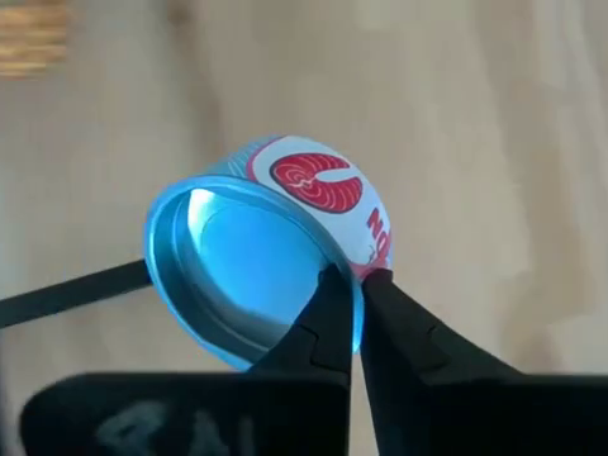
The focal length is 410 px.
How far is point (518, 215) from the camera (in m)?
0.357
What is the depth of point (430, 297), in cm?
35.2
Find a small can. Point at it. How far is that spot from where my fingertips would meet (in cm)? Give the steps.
Where the fingertips would meet: at (350, 294), depth: about 10.9 cm
Small can: at (251, 247), depth: about 12.2 cm
Forward = object depth - fingertip depth = 12.2 - 10.9 = 1.3 cm
Right of the fingertips: about -2.8 cm
Down from the fingertips: about -1.1 cm
Distance = sqrt(forward^2 + right^2 + down^2) = sqrt(1.3^2 + (-2.8)^2 + (-1.1)^2) = 3.3 cm
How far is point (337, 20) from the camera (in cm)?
36.7
